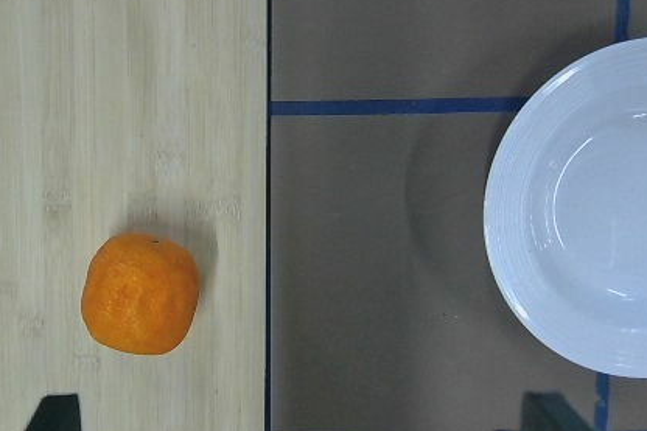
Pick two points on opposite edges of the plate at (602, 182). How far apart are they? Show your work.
Actual span: about 21.0 cm
Opposite edges: (601, 50), (601, 371)
Span in the image = 371 - 50 = 321 px
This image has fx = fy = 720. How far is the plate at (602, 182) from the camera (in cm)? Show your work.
Distance = focal length * actual span / span in the image = 720 * 21.0 / 321 = 47.1 cm
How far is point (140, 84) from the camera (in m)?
0.478
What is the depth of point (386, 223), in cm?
49.7
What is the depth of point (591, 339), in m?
0.480
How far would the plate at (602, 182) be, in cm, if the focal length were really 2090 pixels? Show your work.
Distance = focal length * actual span / span in the image = 2090 * 21.0 / 321 = 136.7 cm
